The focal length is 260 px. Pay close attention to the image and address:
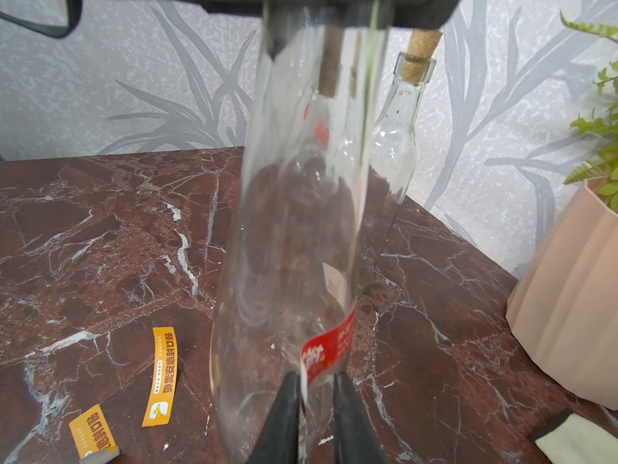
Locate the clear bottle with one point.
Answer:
[297, 221]

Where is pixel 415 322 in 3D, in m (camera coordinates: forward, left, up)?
(0.335, -0.138, -0.110)

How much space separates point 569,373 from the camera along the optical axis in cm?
28.0

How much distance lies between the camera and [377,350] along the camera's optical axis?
29.8cm

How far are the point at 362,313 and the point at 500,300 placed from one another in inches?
9.00

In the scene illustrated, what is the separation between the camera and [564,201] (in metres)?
0.388

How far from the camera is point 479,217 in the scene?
49.5 centimetres

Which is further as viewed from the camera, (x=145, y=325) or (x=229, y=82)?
(x=229, y=82)

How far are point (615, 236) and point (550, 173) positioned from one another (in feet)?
0.719

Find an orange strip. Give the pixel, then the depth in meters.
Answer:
(164, 377), 0.243 meters

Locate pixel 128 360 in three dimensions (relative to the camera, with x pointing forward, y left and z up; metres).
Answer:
(0.253, 0.172, -0.115)

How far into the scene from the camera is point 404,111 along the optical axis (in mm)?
219

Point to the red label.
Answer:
(330,345)

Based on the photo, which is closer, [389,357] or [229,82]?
[389,357]

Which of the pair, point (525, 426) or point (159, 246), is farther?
point (159, 246)

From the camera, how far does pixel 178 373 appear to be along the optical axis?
0.824ft

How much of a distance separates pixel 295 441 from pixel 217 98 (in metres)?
0.688

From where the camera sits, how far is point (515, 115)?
0.421 metres

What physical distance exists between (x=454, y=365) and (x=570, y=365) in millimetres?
119

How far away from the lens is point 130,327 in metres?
0.277
